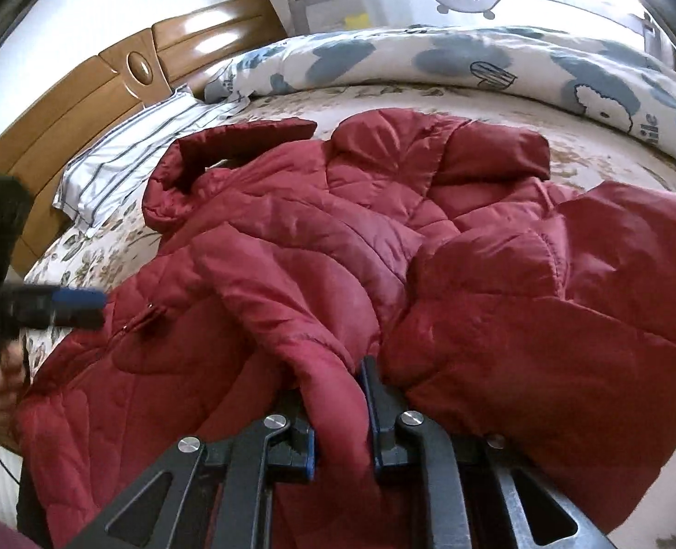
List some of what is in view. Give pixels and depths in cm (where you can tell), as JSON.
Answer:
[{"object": "striped pillow", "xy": [115, 171], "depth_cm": 67.4}, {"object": "sleeve", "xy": [285, 299], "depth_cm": 13.6}, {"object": "wooden headboard", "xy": [78, 111]}, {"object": "jacket", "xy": [492, 299], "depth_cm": 9.7}]

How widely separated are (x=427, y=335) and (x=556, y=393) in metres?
0.054

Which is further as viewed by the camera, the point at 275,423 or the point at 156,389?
the point at 156,389

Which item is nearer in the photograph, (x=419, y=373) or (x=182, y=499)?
(x=182, y=499)

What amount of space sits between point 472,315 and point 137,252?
47.9 centimetres

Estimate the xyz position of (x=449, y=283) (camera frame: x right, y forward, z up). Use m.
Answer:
(0.048, 0.117, -0.003)

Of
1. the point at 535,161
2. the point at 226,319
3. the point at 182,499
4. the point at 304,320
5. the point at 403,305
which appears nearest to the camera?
the point at 182,499

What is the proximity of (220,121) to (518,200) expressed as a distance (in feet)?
2.942

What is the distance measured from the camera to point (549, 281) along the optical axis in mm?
82

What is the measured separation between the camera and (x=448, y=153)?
0.250 metres

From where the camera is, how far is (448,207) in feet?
0.726

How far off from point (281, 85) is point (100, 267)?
0.742m

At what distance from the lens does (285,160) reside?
31.0 cm

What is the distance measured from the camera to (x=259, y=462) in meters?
0.058

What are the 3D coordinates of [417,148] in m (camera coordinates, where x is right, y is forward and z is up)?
(0.083, 0.269, 0.133)

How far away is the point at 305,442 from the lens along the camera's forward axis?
70 mm

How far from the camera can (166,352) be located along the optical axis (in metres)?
0.183

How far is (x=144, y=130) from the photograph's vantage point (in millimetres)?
779
